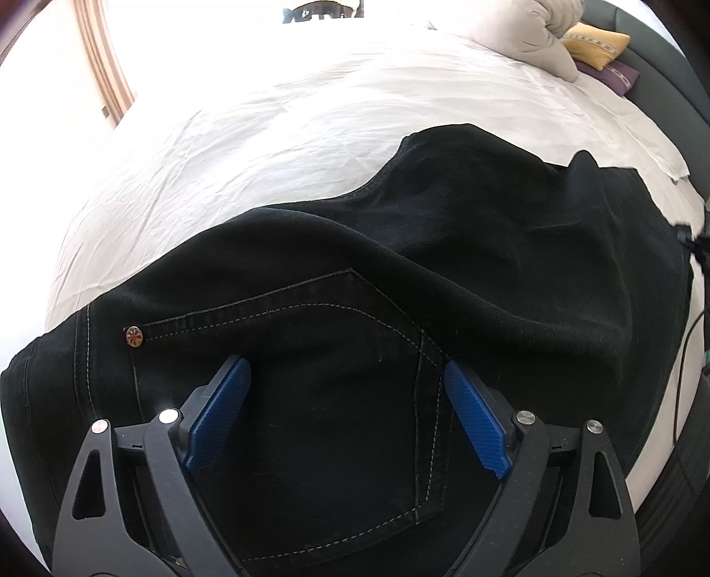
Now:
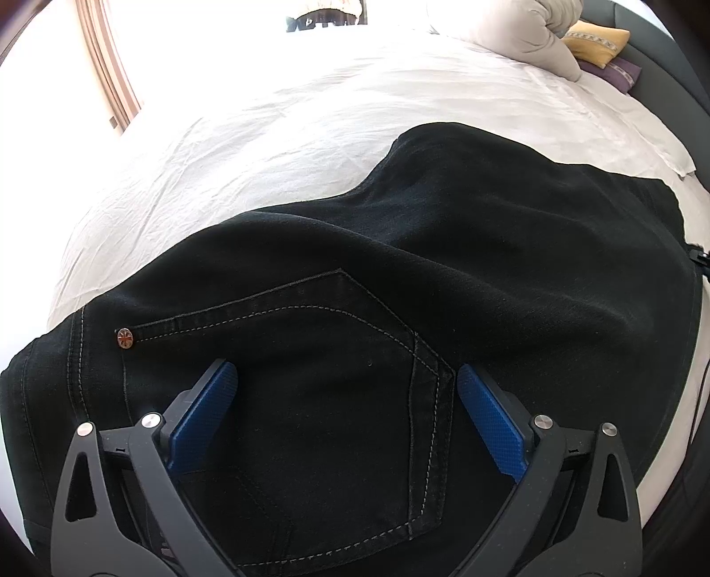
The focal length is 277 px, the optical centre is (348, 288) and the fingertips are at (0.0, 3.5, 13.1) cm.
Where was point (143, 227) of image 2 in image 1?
[145, 221]
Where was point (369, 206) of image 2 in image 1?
[376, 210]
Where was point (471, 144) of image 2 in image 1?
[481, 151]
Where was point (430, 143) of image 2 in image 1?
[441, 150]
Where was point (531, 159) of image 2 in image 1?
[536, 167]
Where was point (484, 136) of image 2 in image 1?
[493, 142]
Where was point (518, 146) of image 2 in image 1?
[524, 154]
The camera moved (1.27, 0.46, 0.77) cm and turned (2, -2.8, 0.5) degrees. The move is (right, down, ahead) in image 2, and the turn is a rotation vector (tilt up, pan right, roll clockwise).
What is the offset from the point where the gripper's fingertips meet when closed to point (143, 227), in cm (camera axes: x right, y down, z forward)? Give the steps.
In image 1: (145, 221)
Lens distortion: too large to triangulate
Depth by eye ≈ 18.8 cm
Right of the camera ≈ -17.9 cm
Down from the camera ≈ -5.3 cm
Offset = (right, down, depth) - fingertips = (-17.9, -5.3, 18.8) - (0.0, 3.5, 13.1) = (-17.9, -8.8, 5.7) cm
Is that point where the fingertips would close? no
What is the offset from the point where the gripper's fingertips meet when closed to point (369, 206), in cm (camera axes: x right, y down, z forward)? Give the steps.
In image 1: (376, 210)
Lens distortion: small
With the camera's turn undone = (376, 210) rotated by (-2, 2.8, -0.5) degrees = (389, 220)
Disparity in x = 389 - 369 = 20 px
Pixels from centre = 389 - 348 = 41 px
Depth = (focal length * move right - pixels from centre * move ahead) / disparity = (277 * 1.27 - 41 * 0.77) / 20 = (351.79 - 31.57) / 20 = 320.22 / 20 = 16.0 cm
Right of the camera ≈ 1.2 cm
Down from the camera ≈ -4.9 cm
Offset = (right, down, depth) - fingertips = (1.2, -4.9, 16.0) - (0.0, 3.5, 13.1) = (1.2, -8.4, 2.9) cm
Is that point where the fingertips would close? no
